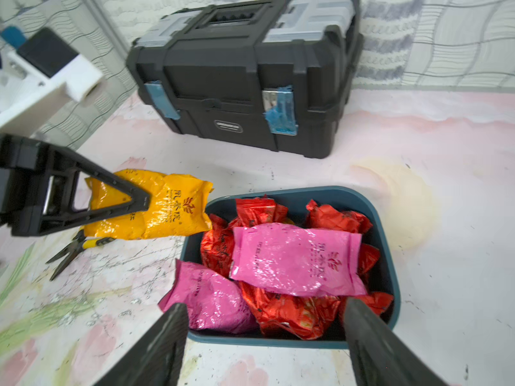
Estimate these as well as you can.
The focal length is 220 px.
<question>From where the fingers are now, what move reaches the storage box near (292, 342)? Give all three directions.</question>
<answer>right by 2.6 centimeters / down by 12.3 centimeters / forward by 5.9 centimeters</answer>
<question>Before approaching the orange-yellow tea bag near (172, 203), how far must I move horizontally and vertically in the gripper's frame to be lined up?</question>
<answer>left by 9.3 centimeters / down by 2.2 centimeters</answer>
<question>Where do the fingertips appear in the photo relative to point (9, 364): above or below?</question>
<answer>above</answer>
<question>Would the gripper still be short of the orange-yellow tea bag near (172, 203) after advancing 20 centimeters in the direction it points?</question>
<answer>no</answer>
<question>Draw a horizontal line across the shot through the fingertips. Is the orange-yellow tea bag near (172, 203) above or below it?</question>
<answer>above</answer>
